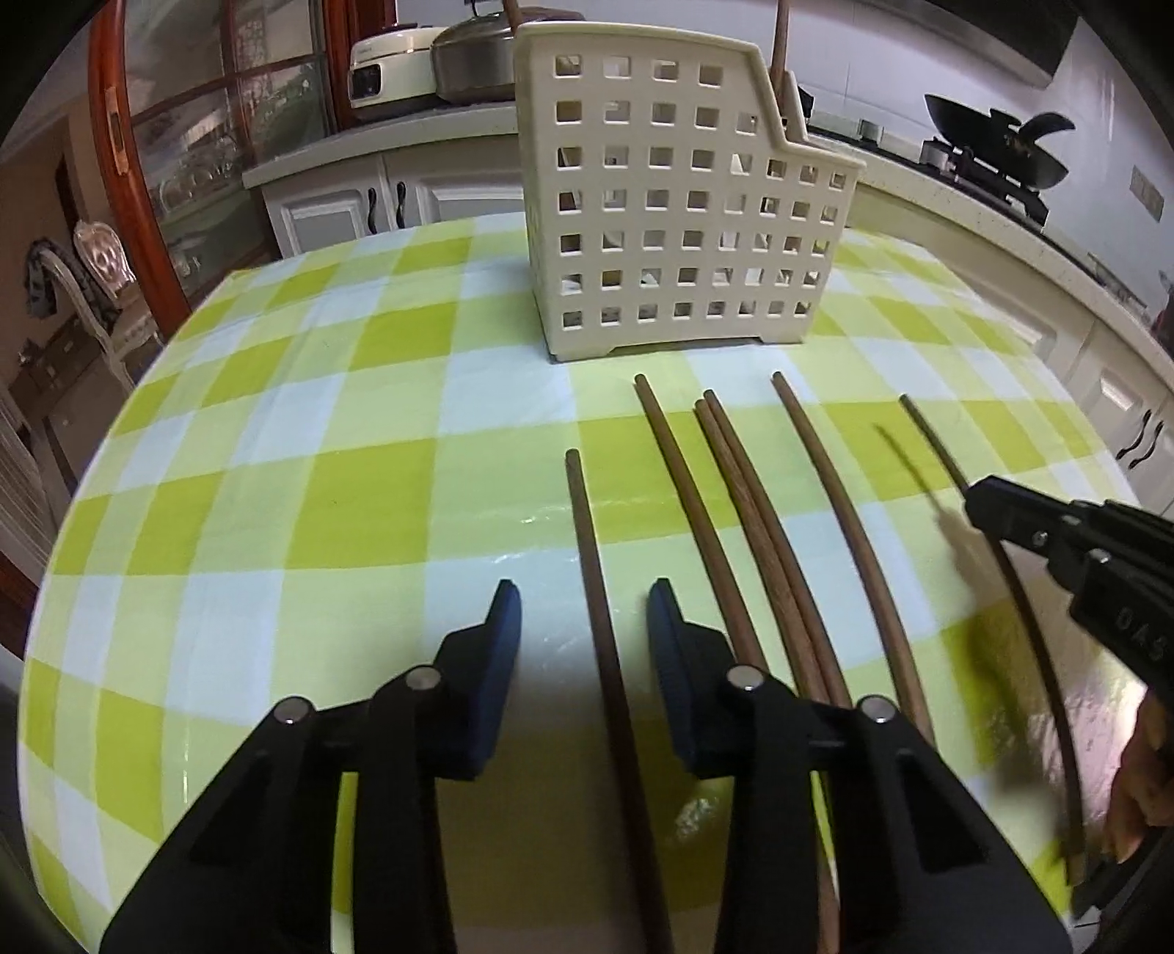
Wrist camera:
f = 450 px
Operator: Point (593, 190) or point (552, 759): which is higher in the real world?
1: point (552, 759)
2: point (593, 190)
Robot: 2
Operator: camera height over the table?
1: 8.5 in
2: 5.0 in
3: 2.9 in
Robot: 2
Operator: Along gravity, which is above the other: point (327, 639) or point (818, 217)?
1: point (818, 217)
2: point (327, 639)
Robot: 1
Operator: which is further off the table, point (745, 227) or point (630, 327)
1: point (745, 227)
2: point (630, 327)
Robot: 1
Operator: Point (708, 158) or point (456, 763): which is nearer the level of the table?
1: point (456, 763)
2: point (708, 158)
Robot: 1
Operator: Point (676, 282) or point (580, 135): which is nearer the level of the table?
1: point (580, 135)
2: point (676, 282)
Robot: 2
